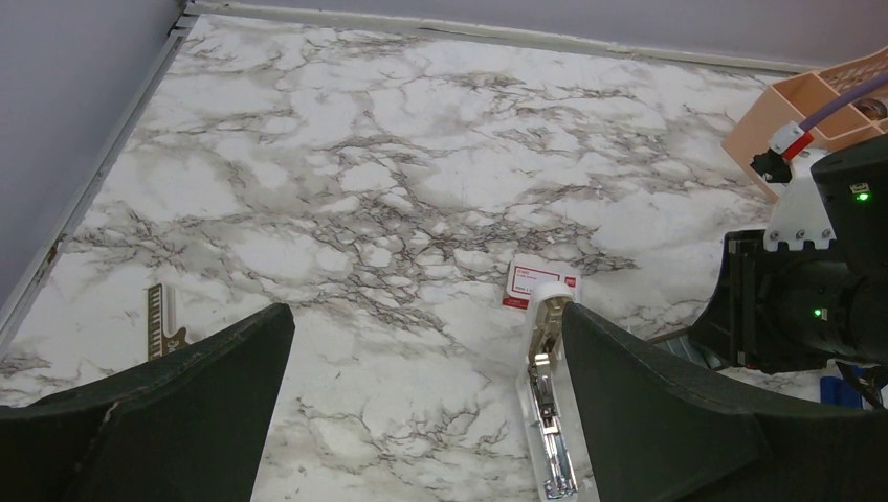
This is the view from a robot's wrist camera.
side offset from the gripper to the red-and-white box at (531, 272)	Right 3in.
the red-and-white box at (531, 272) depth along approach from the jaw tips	7in.
